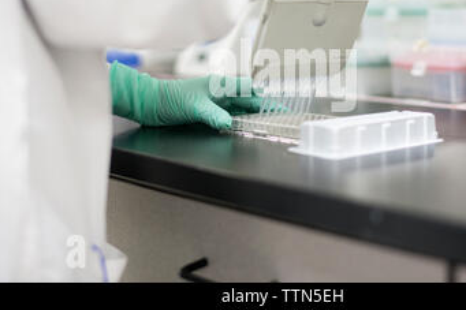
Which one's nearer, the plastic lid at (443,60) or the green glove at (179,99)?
The green glove is closer to the camera.
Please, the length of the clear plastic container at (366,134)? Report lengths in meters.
I'd guess 0.140 meters.
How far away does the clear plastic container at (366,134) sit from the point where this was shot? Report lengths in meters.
1.029 meters or so.
